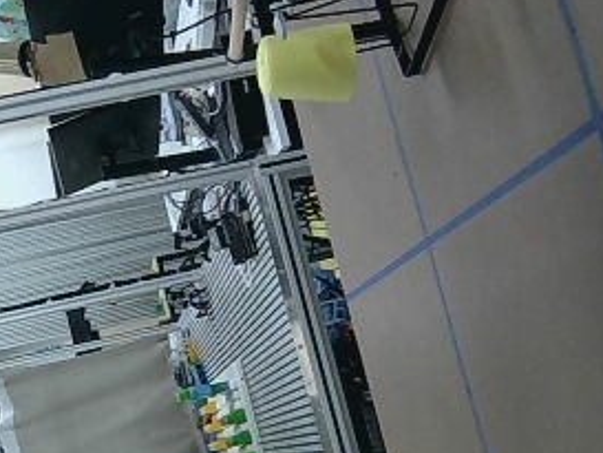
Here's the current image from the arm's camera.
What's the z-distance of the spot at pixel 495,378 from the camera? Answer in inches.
roughly 41.1 in
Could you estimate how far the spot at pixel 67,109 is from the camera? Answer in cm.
roughly 156.5 cm
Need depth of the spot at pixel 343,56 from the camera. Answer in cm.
roughly 100.1 cm
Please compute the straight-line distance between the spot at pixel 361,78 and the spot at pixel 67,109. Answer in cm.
roughly 52.8 cm
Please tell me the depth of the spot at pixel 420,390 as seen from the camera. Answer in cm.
roughly 128.9 cm
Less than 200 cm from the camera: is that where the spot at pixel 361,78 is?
yes
